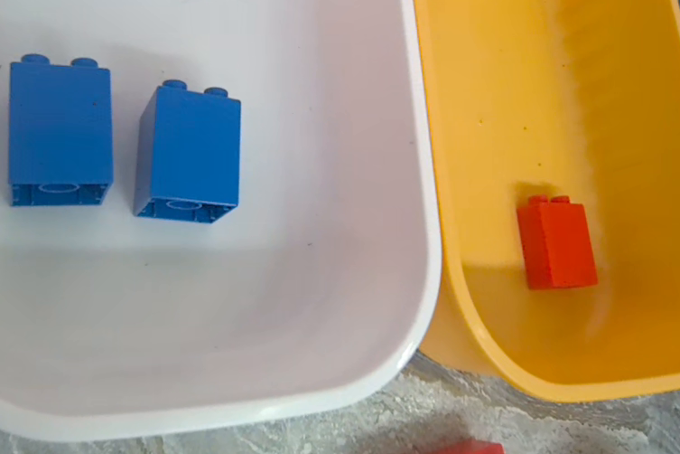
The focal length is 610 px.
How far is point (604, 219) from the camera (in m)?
0.327
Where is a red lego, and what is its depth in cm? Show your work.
Location: (554, 241)
Opposite edges: (522, 246), (590, 237)
Apparent size = √((590 − 522)² + (246 − 237)²) = 69 px
True size ≈ 3.6 cm
Depth = focal length × true size ÷ apparent size = 610 × 3.6 ÷ 69 = 31.8 cm
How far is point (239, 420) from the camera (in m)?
0.166
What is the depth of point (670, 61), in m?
0.302
